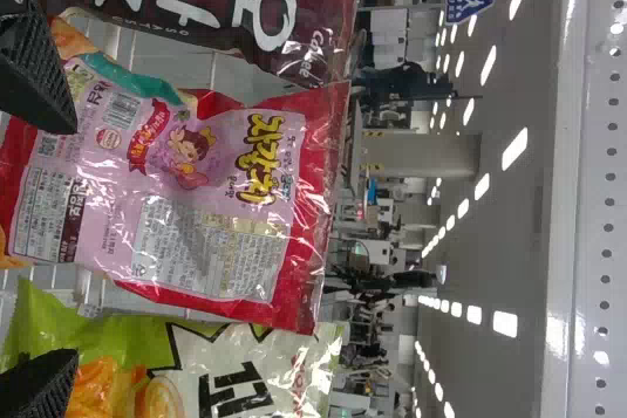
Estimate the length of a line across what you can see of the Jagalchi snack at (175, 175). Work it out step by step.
Physical size ≈ 21.5 cm
Endpoints: (3, 142), (332, 205)
Size in the image = √((332 − 3)² + (205 − 142)²) = 335 px
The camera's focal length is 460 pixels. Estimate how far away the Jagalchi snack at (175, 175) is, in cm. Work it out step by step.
Depth = focal length × physical size ÷ size in the image = 460 × 21.5 ÷ 335 = 29.5 cm
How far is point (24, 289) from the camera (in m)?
0.296
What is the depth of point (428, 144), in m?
5.752
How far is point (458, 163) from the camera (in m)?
5.648
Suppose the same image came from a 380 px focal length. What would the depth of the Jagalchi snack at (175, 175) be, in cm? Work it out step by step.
Depth = focal length × physical size ÷ size in the image = 380 × 21.5 ÷ 335 = 24.4 cm
